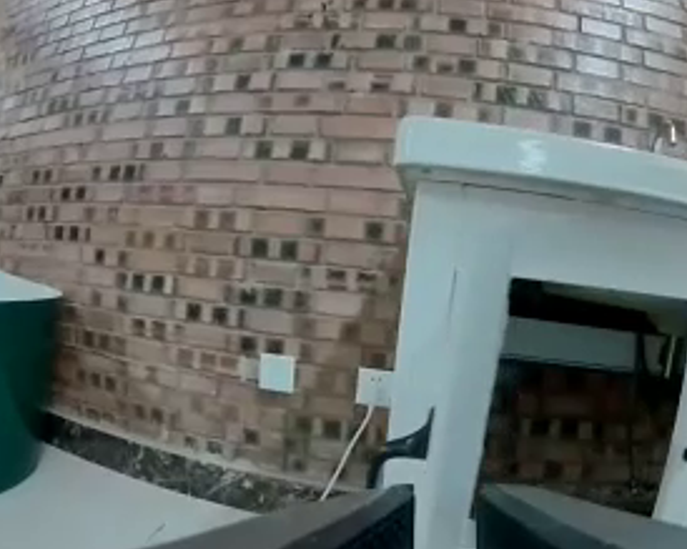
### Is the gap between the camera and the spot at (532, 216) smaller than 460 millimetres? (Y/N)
Y

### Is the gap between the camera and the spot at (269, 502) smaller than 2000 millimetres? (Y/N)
Y

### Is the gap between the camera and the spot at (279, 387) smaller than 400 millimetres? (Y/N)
N

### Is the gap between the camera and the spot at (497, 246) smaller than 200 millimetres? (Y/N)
N

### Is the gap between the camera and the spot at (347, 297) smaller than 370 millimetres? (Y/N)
N

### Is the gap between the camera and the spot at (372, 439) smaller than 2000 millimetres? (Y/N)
Y

